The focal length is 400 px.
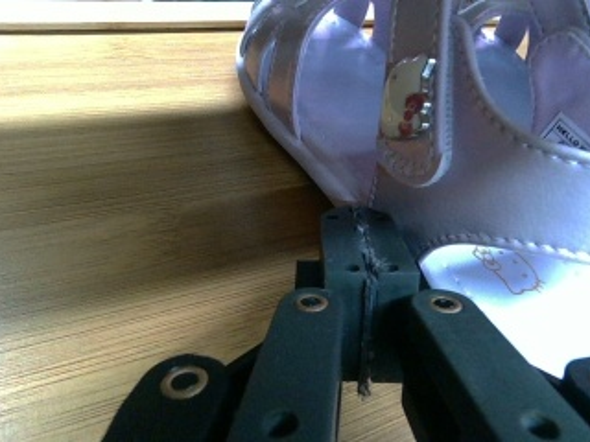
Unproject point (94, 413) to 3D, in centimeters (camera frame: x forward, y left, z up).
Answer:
(8.5, 4.1, -4.0)

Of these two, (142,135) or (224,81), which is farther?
(224,81)

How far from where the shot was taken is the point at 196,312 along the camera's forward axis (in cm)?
10.3

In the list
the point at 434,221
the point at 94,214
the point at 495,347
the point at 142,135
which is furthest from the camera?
the point at 142,135

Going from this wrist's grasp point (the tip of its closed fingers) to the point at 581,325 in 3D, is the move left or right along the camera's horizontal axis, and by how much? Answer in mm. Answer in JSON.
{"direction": "right", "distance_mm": 51}

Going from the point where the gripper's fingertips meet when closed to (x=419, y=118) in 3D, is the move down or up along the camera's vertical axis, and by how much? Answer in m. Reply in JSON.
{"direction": "up", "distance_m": 0.028}

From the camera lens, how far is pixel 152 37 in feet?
0.588

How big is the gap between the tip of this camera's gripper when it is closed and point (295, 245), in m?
0.018

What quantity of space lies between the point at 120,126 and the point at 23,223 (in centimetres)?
4.7

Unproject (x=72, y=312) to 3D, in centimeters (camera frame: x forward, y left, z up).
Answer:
(9.9, 5.3, -2.2)

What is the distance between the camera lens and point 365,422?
7.8 centimetres

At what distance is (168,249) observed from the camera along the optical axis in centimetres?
11.3

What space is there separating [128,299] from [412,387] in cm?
7.1

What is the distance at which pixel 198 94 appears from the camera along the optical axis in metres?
0.159

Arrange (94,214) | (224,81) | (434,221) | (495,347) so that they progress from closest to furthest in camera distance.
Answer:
(495,347)
(434,221)
(94,214)
(224,81)

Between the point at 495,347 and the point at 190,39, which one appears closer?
the point at 495,347

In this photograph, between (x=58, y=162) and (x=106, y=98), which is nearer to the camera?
(x=58, y=162)

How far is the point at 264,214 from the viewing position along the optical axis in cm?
12.6

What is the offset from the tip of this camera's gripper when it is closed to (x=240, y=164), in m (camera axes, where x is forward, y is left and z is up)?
(0.026, 0.035, 0.027)

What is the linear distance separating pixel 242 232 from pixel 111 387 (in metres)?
0.051

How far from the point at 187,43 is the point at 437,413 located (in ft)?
0.580

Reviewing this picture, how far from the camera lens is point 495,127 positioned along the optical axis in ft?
0.230

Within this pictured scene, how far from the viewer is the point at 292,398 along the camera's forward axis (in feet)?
0.166

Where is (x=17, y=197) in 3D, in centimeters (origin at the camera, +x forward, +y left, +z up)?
(11.7, 7.8, 0.7)

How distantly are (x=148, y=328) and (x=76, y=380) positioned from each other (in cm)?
1.7

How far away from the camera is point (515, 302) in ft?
0.299

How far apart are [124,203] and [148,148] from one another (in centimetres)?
2.5
